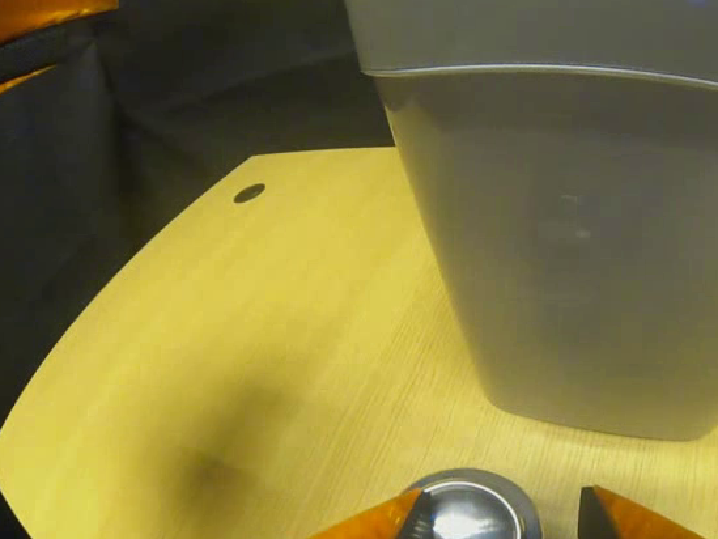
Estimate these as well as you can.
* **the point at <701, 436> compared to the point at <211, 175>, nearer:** point at <701, 436>
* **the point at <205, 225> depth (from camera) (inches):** 24.3
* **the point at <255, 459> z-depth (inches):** 11.5
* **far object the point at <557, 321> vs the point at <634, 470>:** point at <634, 470>
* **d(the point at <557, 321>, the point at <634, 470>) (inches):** 5.6
